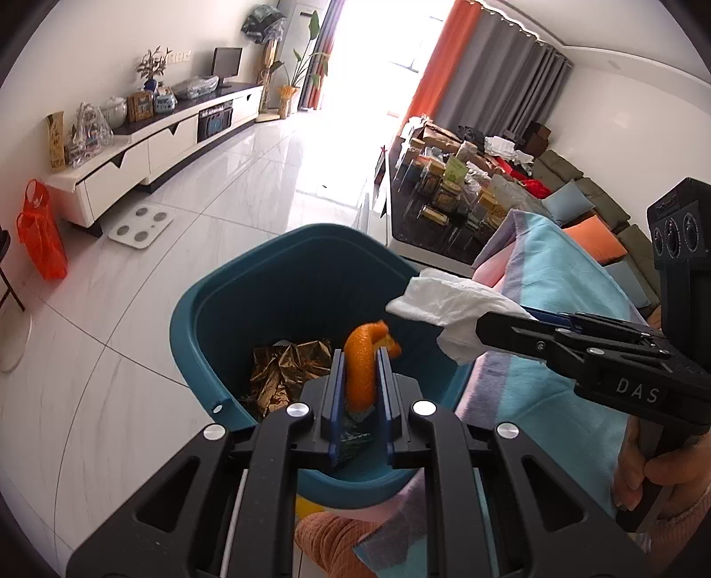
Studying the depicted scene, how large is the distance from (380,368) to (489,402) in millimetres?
75

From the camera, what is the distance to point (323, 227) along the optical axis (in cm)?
21.2

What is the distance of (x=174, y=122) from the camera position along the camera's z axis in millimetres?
1095

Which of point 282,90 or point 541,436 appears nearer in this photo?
point 541,436

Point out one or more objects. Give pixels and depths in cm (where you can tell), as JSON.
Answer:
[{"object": "teal plastic bin", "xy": [284, 284]}, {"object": "curled orange peel", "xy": [362, 364], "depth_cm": 10.6}]

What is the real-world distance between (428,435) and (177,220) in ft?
4.565

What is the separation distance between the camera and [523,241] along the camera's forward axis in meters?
0.272

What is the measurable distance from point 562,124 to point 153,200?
4.397 metres

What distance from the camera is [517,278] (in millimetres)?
213

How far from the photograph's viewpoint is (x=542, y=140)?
8.715 feet

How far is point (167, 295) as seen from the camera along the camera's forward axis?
0.814 metres

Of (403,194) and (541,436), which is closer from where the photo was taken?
(541,436)

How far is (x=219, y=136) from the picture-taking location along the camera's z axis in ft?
5.456

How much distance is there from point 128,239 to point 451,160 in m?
1.470

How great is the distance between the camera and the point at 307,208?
1.474m

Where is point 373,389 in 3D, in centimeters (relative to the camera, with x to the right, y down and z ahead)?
(0.6, 4.0, 10.1)

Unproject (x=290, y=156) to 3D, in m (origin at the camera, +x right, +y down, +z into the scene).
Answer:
(-0.523, -0.992, 1.888)

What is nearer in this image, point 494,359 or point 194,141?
point 494,359
